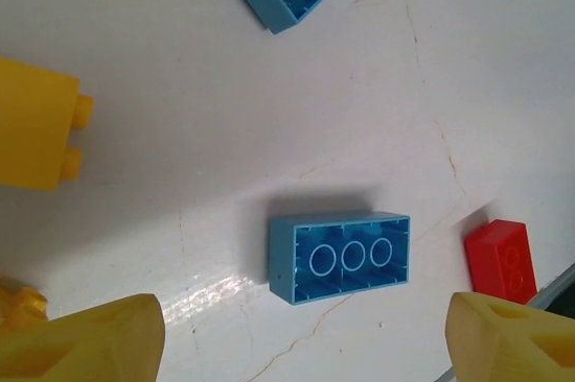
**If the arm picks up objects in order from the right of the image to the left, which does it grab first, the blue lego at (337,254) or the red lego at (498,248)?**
the red lego

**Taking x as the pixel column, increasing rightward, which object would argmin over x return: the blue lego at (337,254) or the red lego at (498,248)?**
the blue lego

